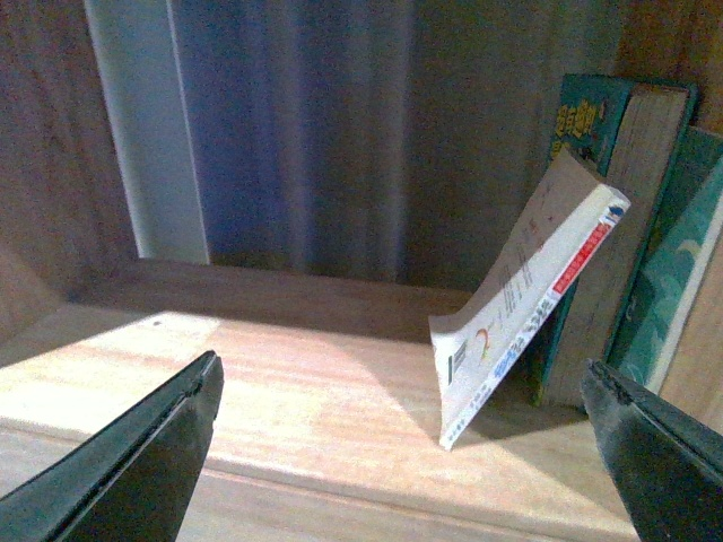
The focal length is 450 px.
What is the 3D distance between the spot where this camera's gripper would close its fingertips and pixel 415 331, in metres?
0.392

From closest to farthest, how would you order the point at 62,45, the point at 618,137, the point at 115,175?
the point at 618,137 → the point at 62,45 → the point at 115,175

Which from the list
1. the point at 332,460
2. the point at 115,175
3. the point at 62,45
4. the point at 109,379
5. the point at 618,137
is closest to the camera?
the point at 618,137

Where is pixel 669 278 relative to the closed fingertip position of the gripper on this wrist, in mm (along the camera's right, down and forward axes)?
(177, -21, 168)

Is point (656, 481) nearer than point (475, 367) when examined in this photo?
Yes

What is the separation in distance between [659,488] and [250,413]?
33.3 centimetres

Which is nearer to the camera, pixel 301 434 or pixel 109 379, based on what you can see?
pixel 301 434

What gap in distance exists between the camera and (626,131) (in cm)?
27.7

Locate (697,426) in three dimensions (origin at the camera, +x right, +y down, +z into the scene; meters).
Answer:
(0.059, 0.026, 0.078)

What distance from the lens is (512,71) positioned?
1.724 feet

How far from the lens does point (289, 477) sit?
1.043 ft

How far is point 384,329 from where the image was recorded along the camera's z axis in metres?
0.493

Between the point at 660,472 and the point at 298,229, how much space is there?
2.054 feet

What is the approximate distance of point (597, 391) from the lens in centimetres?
9.6

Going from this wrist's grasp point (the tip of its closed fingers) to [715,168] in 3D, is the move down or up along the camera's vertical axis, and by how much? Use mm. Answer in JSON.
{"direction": "up", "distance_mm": 79}

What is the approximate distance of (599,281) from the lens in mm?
315

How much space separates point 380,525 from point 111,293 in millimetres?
433

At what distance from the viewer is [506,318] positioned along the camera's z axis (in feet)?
1.049

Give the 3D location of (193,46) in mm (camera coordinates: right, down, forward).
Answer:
(-223, -307, 596)

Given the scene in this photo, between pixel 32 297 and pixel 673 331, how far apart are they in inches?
22.76

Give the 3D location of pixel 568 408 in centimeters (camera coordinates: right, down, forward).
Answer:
(17.6, 11.1, 38.0)

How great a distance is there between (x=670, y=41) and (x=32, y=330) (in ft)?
2.066

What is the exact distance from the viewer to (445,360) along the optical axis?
413mm

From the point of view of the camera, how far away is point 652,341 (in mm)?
280

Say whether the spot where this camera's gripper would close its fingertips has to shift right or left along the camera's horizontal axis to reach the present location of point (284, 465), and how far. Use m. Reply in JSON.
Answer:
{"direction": "left", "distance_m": 0.064}

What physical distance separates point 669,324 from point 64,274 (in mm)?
584
